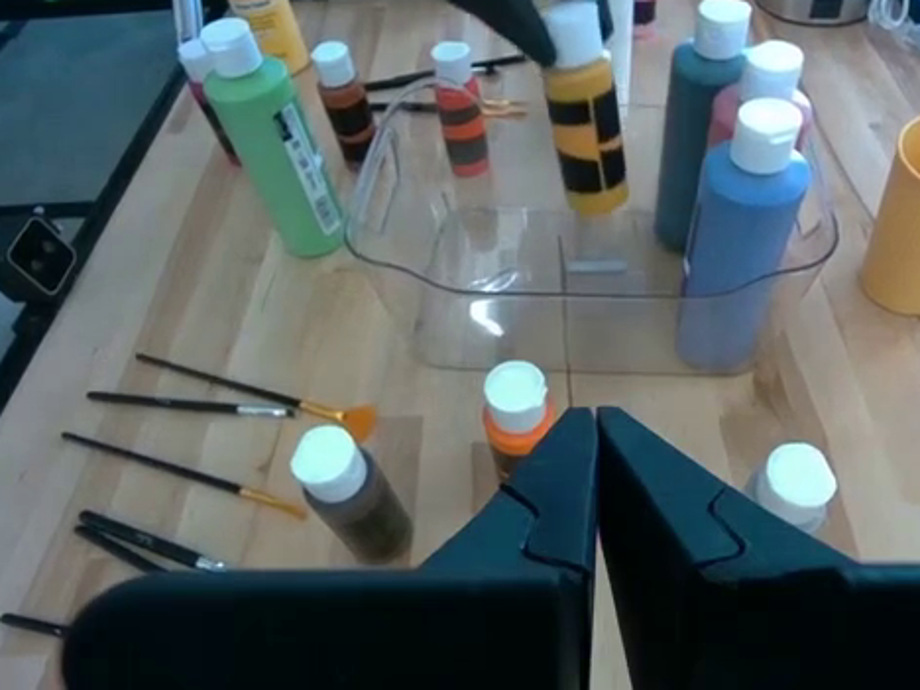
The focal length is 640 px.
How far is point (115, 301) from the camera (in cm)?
45.5
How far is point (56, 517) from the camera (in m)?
0.358
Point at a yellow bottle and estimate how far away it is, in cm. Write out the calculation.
Pixel: (580, 93)
Endpoints: (548, 113), (616, 102)
Apparent size = √((616 − 548)² + (113 − 102)²) = 69 px
Real size ≈ 3.2 cm
Depth = focal length × real size / apparent size = 640 × 3.2 / 69 = 29.7 cm
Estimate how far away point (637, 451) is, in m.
0.086
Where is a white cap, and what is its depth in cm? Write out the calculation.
Pixel: (327, 462)
Endpoints: (302, 436), (356, 490)
Apparent size = √((356 − 302)² + (490 − 436)²) = 76 px
Real size ≈ 3.2 cm
Depth = focal length × real size / apparent size = 640 × 3.2 / 76 = 26.9 cm
